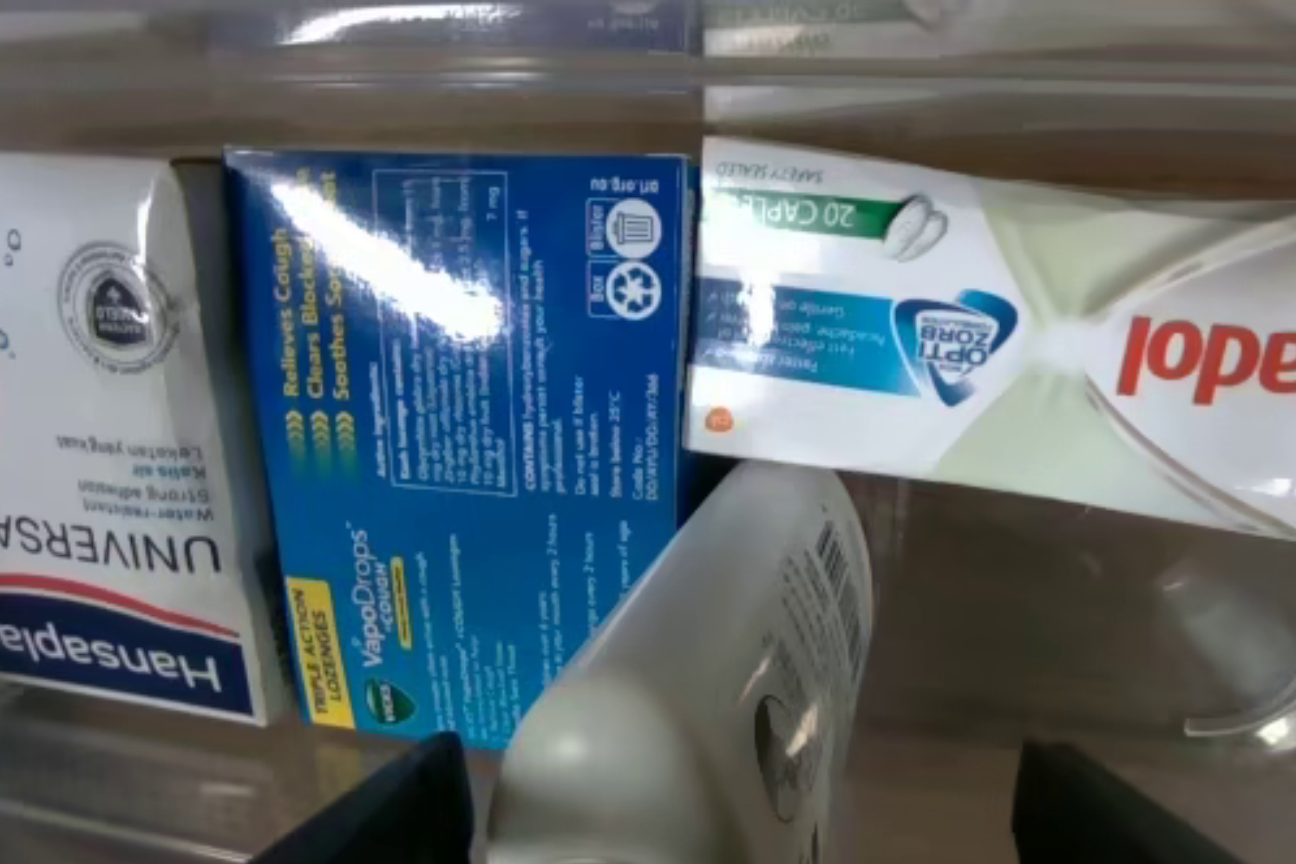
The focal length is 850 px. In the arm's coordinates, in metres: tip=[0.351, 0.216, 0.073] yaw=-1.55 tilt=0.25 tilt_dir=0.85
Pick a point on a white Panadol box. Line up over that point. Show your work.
White Panadol box: at (1232, 365)
Spot straight below the gripper: (762, 775)
Error right in the picture ≈ 0.058 m
Error up in the picture ≈ 0.042 m
Picture right, in the arm's axes = (cos(yaw), sin(yaw)) = (cos(-1.55), sin(-1.55)) = (0.021, -1.000)
Picture up, in the arm's axes = (-sin(yaw), cos(yaw)) = (1.000, 0.021)
Move = error right * picture right + error up * picture up = 0.058 * (0.021, -1.000) + 0.042 * (1.000, 0.021) = (0.043, -0.057) m
Target = tip + move = (0.351, 0.216) + (0.043, -0.057) = (0.394, 0.159) m
Distance to move = sqrt(0.043^2 + (-0.057)^2) = 0.071 m
Already lined up (within 0.02 m)? 0.071 >= 0.02, so no
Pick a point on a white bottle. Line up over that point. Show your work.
White bottle: at (672, 766)
Spot straight below the gripper: (762, 775)
Error right in the picture ≈ -0.007 m
Error up in the picture ≈ 0.008 m
Picture right, in the arm's axes = (cos(yaw), sin(yaw)) = (cos(-1.55), sin(-1.55)) = (0.021, -1.000)
Picture up, in the arm's axes = (-sin(yaw), cos(yaw)) = (1.000, 0.021)
Move = error right * picture right + error up * picture up = -0.007 * (0.021, -1.000) + 0.008 * (1.000, 0.021) = (0.008, 0.007) m
Target = tip + move = (0.351, 0.216) + (0.008, 0.007) = (0.359, 0.223) m
Distance to move = sqrt(0.008^2 + 0.007^2) = 0.011 m
Already lined up (within 0.02 m)? 0.011 < 0.02, so yes
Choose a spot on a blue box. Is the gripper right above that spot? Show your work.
Blue box: at (464, 282)
Spot straight below the gripper: (762, 775)
Error right in the picture ≈ -0.059 m
Error up in the picture ≈ 0.052 m
Picture right, in the arm's axes = (cos(yaw), sin(yaw)) = (cos(-1.55), sin(-1.55)) = (0.021, -1.000)
Picture up, in the arm's axes = (-sin(yaw), cos(yaw)) = (1.000, 0.021)
Move = error right * picture right + error up * picture up = -0.059 * (0.021, -1.000) + 0.052 * (1.000, 0.021) = (0.051, 0.060) m
Target = tip + move = (0.351, 0.216) + (0.051, 0.060) = (0.402, 0.276) m
Distance to move = sqrt(0.051^2 + 0.060^2) = 0.079 m
Lined up (within 0.02 m)? 0.079 >= 0.02, so no
